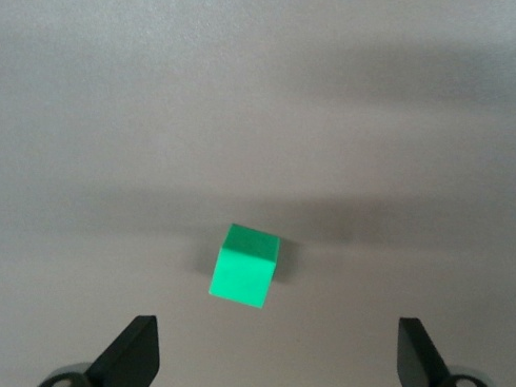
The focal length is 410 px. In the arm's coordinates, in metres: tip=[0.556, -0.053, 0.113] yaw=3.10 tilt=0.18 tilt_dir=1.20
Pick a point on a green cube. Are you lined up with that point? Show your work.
Green cube: at (250, 252)
Going straight down, the gripper lands at: (300, 235)
Gap right in the image ≈ -0.028 m
Gap up in the image ≈ 0.001 m
Image right, in the arm's axes = (cos(yaw), sin(yaw)) = (cos(3.10), sin(3.10)) = (-0.999, 0.042)
Image up, in the arm's axes = (-sin(yaw), cos(yaw)) = (-0.042, -0.999)
Move = gap right · image right + gap up · image up = -0.028 · (-0.999, 0.042) + 0.001 · (-0.042, -0.999) = (0.028, -0.002) m
New position = tip + move = (0.556, -0.053) + (0.028, -0.002) = (0.584, -0.055) m
Length of the move = √(0.028² + (-0.002)²) = 0.028 m
Lined up (within 0.02 m)? 0.028 ≥ 0.02, so no
